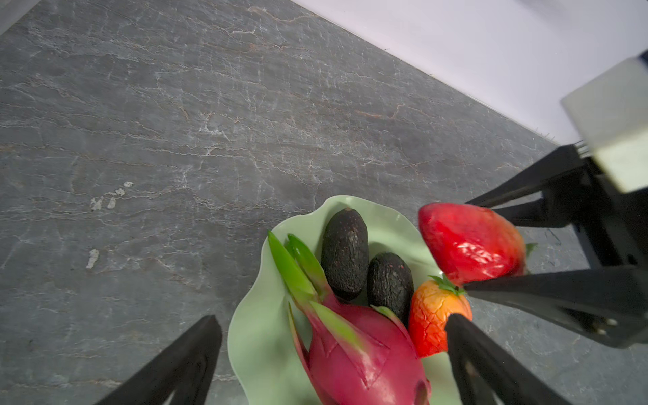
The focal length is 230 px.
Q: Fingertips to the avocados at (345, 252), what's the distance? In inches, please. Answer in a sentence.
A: Measured at the fingertips, my distance to the avocados at (345, 252) is 4.7 inches.
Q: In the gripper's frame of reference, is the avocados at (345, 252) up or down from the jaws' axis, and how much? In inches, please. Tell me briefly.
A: Shift 1.9 inches down.
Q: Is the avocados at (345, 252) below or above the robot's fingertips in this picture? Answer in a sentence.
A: In the picture, the avocados at (345, 252) is above the robot's fingertips.
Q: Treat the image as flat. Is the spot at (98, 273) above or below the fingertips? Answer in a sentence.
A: In the image, the spot at (98, 273) is above the fingertips.
